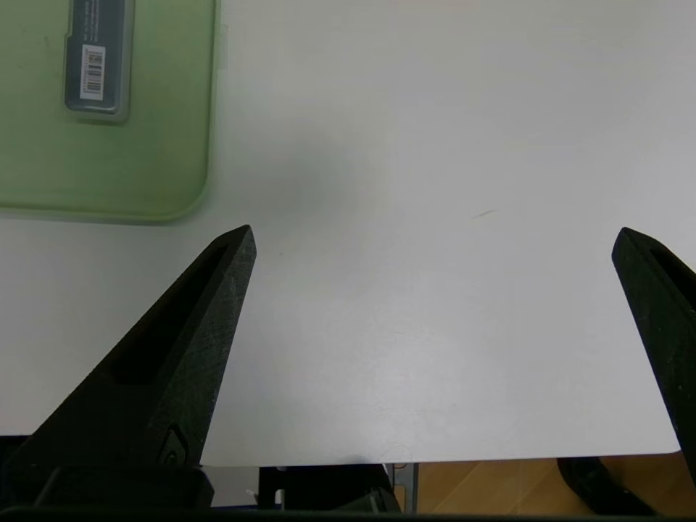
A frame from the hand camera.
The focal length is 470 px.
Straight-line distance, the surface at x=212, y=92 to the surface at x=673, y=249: 38.3 cm.
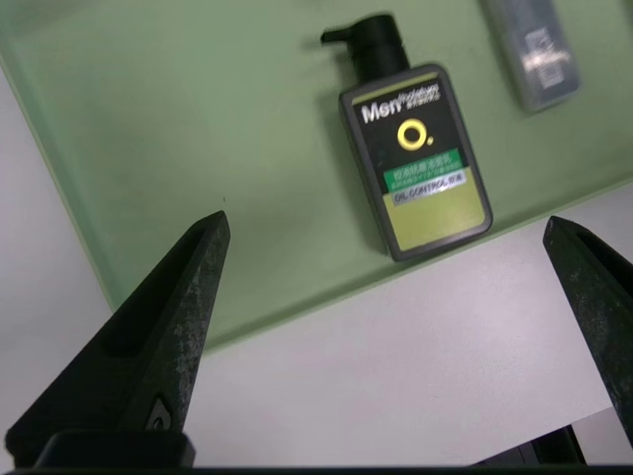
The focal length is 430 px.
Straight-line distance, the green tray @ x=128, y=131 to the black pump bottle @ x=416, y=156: 18.0 cm.
